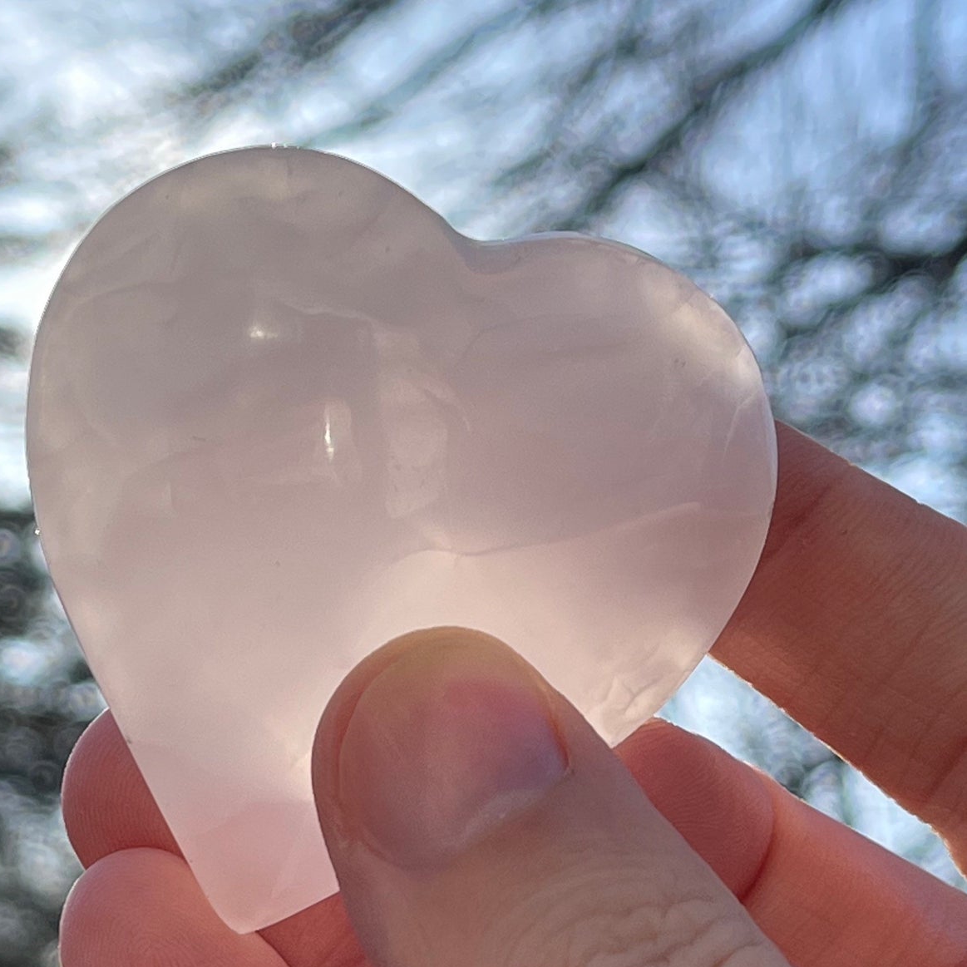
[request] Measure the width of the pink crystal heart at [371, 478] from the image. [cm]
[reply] 5.9 cm
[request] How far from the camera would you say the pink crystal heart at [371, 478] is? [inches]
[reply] 6.0 in
